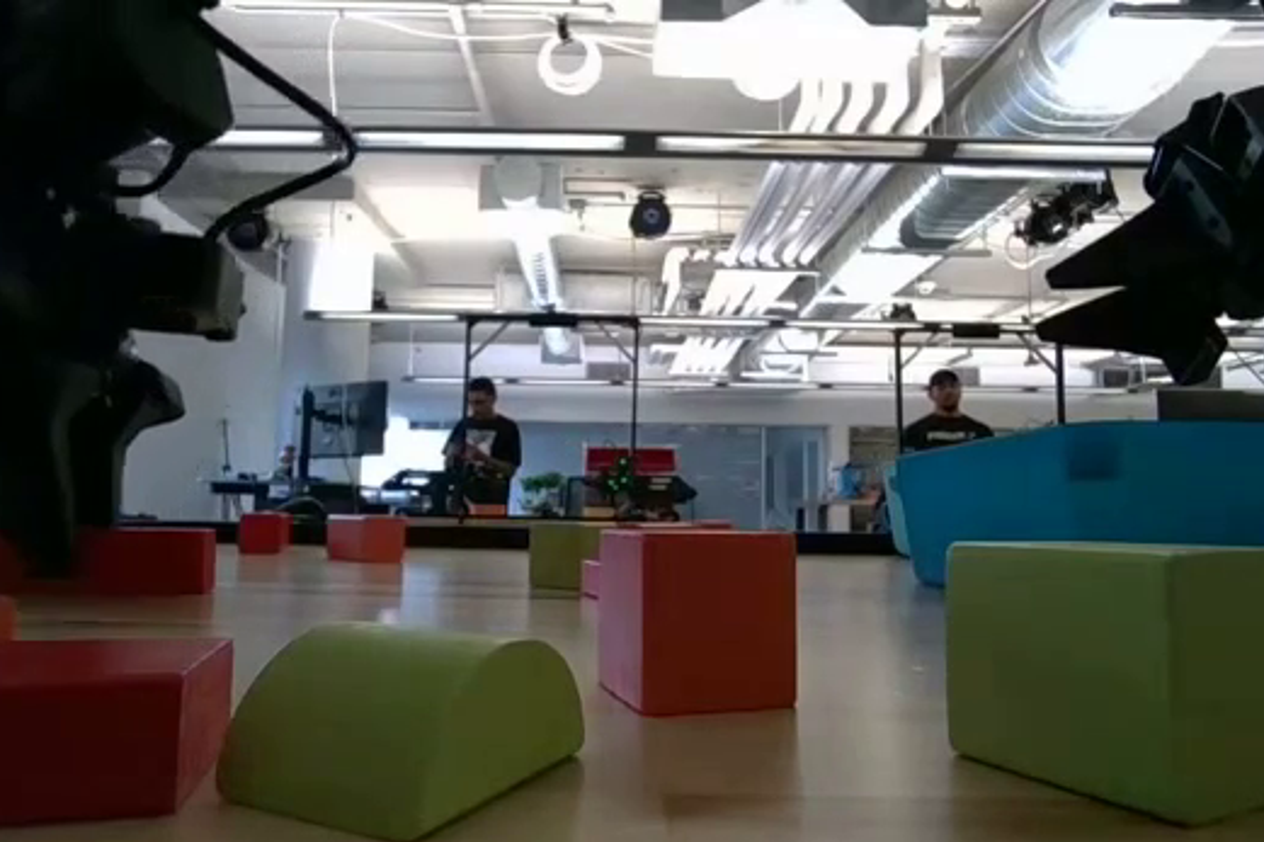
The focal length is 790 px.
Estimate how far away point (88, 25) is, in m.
0.279
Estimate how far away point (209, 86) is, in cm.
31.7
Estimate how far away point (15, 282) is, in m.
0.250
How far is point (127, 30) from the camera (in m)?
0.280
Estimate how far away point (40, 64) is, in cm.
28.6
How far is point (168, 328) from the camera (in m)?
0.345
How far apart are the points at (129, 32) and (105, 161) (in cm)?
6.2
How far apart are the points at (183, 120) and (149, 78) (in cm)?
2.3
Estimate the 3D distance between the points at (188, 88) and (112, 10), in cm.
3.3
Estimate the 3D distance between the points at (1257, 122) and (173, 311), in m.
0.461
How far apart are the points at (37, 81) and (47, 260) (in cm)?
6.4
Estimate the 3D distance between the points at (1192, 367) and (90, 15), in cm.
55.3
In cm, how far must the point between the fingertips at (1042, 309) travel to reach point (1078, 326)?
3.1
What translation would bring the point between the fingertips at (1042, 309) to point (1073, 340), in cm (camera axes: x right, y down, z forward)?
2.5, 1.6, 1.2
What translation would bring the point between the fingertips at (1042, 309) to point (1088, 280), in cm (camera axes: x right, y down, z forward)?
0.4, -0.9, -3.4
